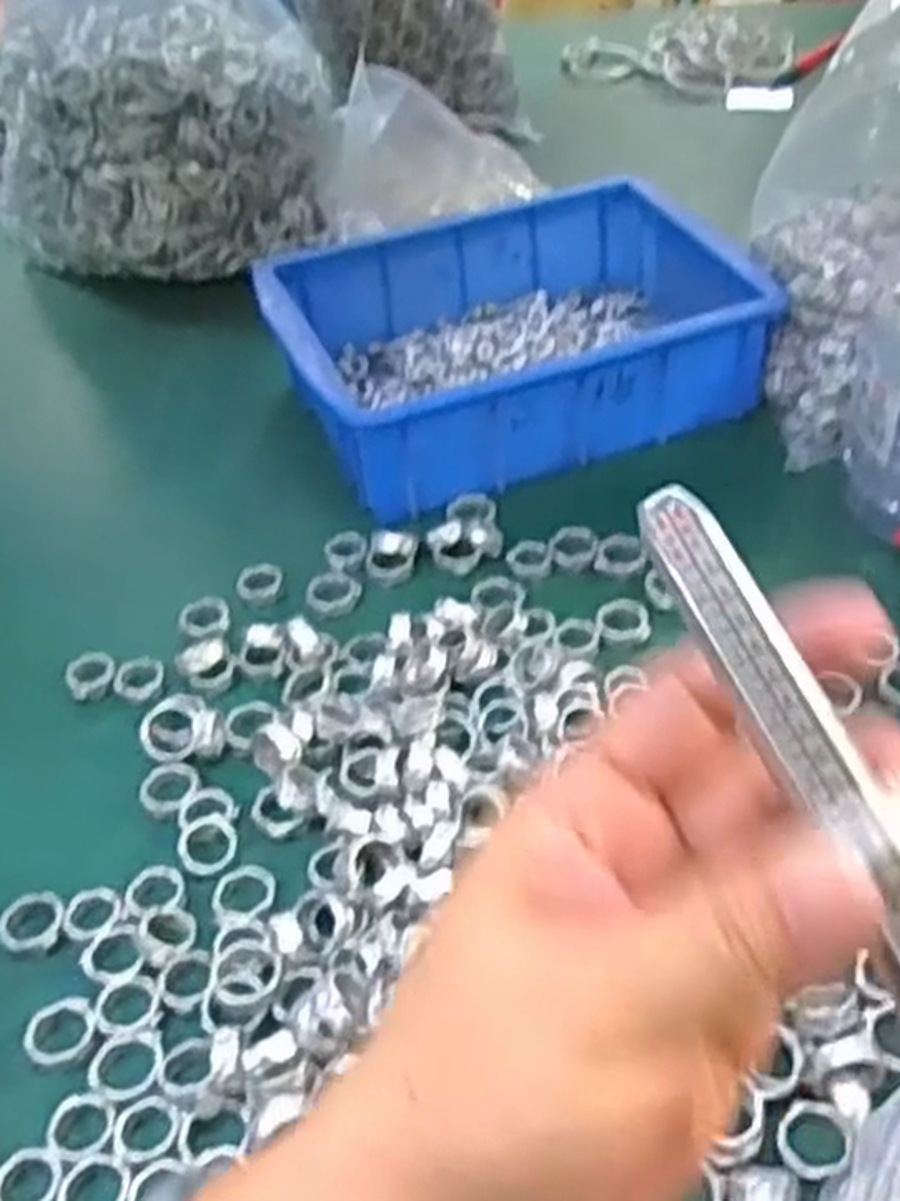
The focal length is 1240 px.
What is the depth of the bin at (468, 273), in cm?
67.1
